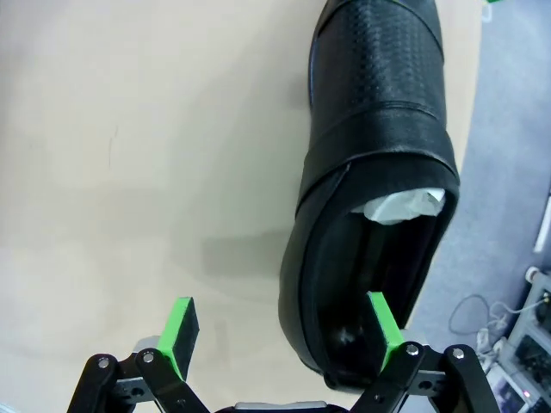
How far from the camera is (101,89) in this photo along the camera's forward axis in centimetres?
17.7

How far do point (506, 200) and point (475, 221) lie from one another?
0.224 meters

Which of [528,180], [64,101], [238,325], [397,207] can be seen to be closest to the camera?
[397,207]

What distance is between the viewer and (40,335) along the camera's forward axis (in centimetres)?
22.7

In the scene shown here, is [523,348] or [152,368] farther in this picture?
[523,348]

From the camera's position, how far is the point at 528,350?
126.6cm

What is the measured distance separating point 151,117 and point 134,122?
0.040ft

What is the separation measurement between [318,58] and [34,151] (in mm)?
211

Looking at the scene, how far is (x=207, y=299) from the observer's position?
0.227 meters

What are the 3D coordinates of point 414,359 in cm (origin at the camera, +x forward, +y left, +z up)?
(8.6, -4.4, -4.7)

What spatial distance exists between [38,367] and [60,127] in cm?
26.0

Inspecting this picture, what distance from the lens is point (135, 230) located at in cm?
20.7

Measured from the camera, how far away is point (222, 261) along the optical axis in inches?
8.60

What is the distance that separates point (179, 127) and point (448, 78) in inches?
7.73

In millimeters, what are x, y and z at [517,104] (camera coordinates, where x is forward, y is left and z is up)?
(1099, -1148, 513)

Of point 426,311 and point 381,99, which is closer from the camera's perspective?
point 381,99

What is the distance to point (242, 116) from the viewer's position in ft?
0.630

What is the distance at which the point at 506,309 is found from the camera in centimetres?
139.9

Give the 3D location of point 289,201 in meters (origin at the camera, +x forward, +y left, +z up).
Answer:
(0.210, -0.010, 0.007)

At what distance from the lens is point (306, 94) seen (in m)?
0.191

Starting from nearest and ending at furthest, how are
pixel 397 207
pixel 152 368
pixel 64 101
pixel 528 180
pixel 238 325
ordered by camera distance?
1. pixel 152 368
2. pixel 397 207
3. pixel 64 101
4. pixel 238 325
5. pixel 528 180

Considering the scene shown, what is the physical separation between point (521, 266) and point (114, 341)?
1.885 m
